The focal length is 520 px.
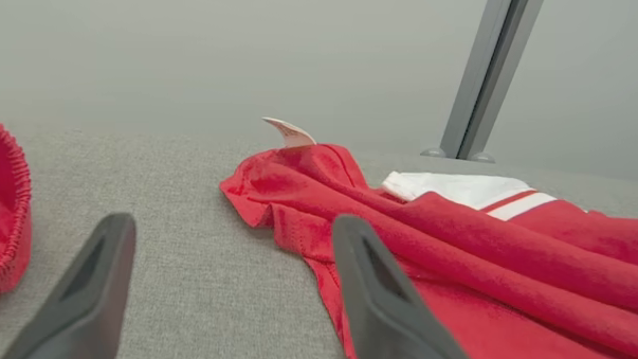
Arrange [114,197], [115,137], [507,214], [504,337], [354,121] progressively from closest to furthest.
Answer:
1. [504,337]
2. [507,214]
3. [114,197]
4. [115,137]
5. [354,121]

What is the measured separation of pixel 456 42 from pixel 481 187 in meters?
0.456

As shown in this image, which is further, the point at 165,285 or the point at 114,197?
the point at 114,197

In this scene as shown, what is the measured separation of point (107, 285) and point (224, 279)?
19.5 centimetres

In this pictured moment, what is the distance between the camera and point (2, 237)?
229mm

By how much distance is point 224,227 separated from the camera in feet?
1.019

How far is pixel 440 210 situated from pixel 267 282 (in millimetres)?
99

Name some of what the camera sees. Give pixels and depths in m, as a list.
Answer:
- garment (633, 285): 0.259 m

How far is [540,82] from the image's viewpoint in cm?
75.5

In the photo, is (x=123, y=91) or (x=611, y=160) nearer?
(x=123, y=91)

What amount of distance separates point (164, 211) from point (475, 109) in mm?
571

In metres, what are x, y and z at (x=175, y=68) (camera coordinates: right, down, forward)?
(-0.200, -0.154, 0.711)

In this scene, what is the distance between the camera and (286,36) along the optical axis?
2.294 ft

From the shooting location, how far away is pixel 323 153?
1.115ft

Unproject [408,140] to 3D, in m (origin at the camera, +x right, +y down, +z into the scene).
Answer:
(0.127, -0.055, 0.783)

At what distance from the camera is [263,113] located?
2.462 feet

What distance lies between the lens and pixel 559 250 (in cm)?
26.8

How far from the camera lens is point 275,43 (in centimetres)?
70.4
